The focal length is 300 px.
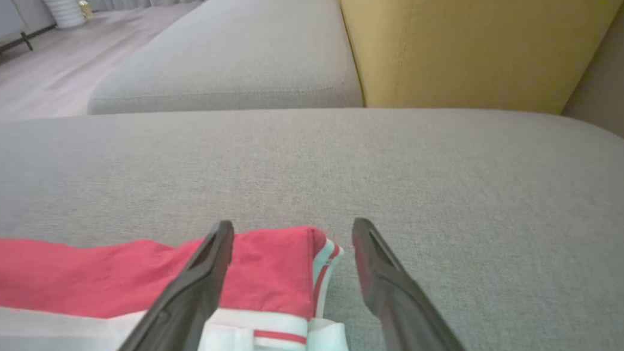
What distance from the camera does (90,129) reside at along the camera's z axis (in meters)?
0.359

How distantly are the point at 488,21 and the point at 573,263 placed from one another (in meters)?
0.347

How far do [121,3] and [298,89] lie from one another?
3950mm

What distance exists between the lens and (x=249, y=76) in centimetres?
56.0

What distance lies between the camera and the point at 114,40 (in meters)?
2.248

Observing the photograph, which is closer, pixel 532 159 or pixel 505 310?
pixel 505 310

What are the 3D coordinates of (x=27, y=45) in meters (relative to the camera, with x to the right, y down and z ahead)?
(-2.259, -1.054, 2.194)

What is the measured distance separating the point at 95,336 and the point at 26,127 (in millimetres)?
420

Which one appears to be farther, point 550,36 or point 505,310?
point 550,36

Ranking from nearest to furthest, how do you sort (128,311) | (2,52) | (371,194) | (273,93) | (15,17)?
(128,311) → (371,194) → (273,93) → (15,17) → (2,52)

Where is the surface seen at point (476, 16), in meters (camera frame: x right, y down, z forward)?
(0.215, -0.208, 0.419)

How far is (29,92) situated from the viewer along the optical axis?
4.948 feet

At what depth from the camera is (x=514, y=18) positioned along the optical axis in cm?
41.8

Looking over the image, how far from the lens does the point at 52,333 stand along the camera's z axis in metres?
0.116

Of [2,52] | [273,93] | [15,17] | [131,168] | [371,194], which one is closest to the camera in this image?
[371,194]

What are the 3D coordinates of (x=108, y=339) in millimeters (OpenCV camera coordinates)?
(-100, 81, 129)

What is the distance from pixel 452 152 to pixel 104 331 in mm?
312

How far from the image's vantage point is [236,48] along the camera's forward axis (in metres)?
0.638

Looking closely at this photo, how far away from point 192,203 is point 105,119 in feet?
0.835

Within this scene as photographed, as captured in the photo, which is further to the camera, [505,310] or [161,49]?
[161,49]

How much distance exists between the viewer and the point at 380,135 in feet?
1.086

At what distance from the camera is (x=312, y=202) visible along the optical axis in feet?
0.785

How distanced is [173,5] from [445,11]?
3.735 m
